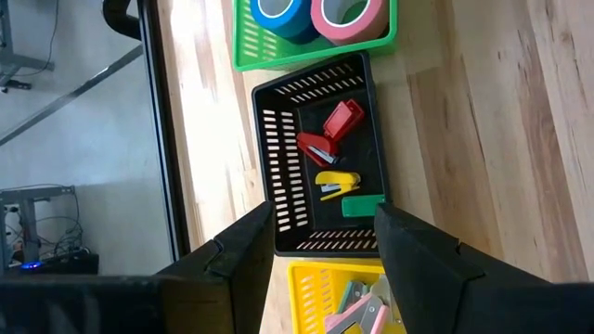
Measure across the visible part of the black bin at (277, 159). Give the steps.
Physical size ≈ 15.4 cm
Edge pixels: (309, 66), (336, 257)
Apparent size = √((336 − 309)² + (257 − 66)²) = 193 px
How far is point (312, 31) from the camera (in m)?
0.272
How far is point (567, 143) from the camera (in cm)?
19.9
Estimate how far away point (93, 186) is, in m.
2.222
